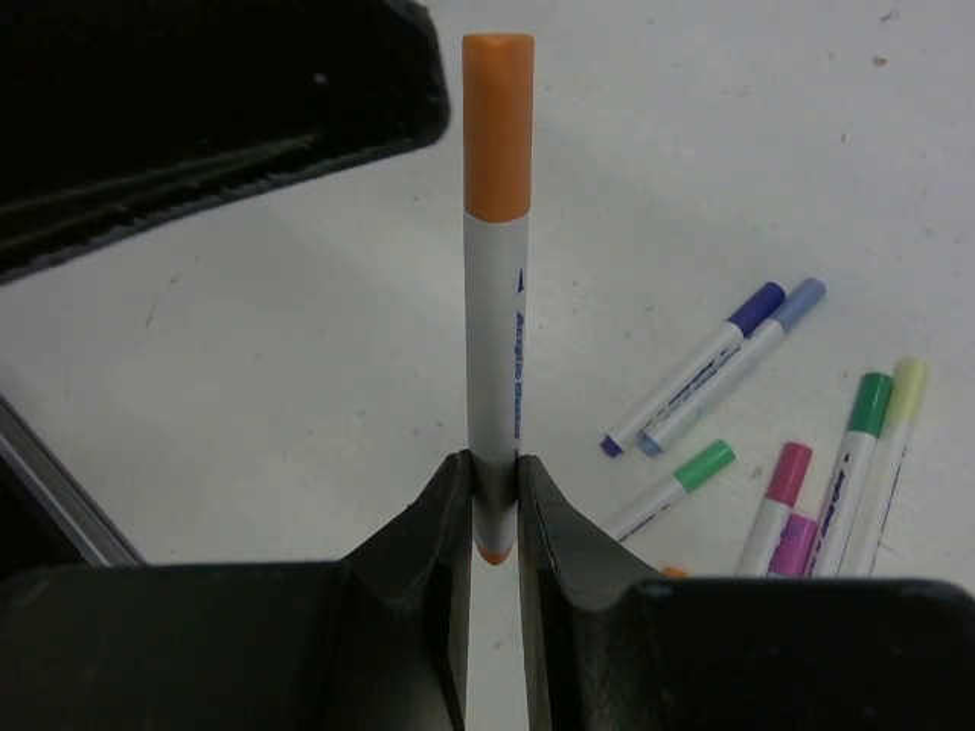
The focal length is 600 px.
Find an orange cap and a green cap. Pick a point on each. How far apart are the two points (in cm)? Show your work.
Orange cap: at (498, 60), depth ≈ 9.4 cm
Green cap: at (716, 457), depth ≈ 29.7 cm
Offset across the image ≈ 14.1 cm
Depth offset = 29.7 - 9.4 = 20.3 cm
Straight-line distance = sqrt(offset across the image^2 + depth offset^2) = sqrt(14.1^2 + 20.3^2) = 24.7 cm
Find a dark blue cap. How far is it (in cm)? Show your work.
Location: (770, 296)
Edge pixels: (738, 327), (779, 286)
Apparent size = sqrt((779 - 738)^2 + (327 - 286)^2) = 58 px
True size ≈ 3.0 cm
Distance from the camera = focal length * true size / apparent size = 600 * 3.0 / 58 = 31.0 cm
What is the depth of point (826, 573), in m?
0.280
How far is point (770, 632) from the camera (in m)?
0.032
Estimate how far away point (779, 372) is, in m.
0.304
